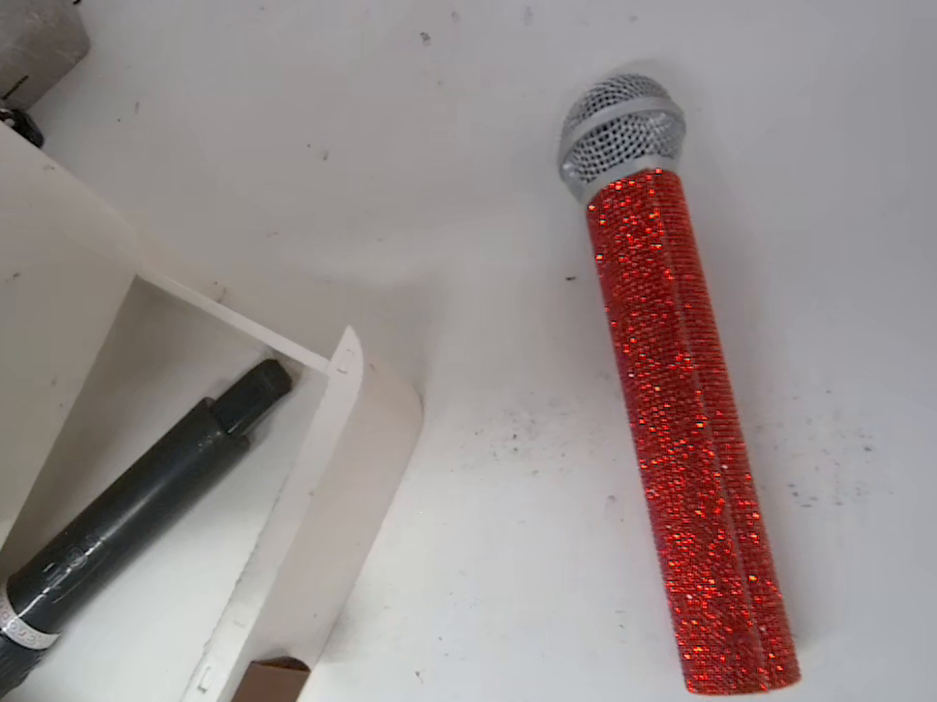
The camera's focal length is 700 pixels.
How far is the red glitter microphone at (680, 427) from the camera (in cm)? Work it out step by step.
Physical size ~ 22.4 cm
Edges: (607, 77), (736, 695)
Apparent size = sqrt((736 - 607)**2 + (695 - 77)**2) = 631 px
Depth = focal length * physical size / apparent size = 700 * 22.4 / 631 = 24.8 cm
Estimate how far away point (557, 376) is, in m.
0.313
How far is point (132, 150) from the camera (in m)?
0.424
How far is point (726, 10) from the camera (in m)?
0.319
